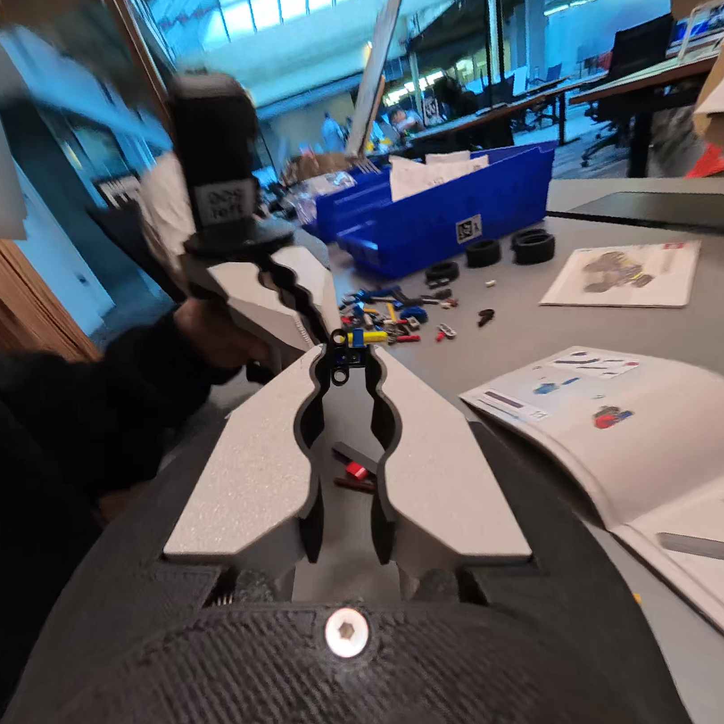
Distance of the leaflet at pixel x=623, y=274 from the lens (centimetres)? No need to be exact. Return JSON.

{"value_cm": 36}

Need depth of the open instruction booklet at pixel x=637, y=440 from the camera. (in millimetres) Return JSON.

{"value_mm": 183}

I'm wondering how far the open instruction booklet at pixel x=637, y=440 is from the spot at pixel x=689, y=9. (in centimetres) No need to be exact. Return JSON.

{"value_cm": 216}

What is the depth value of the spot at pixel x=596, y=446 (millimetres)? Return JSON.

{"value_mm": 185}

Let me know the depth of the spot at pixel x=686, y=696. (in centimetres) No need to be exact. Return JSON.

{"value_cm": 12}

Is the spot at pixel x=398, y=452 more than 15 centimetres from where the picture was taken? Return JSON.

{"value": false}

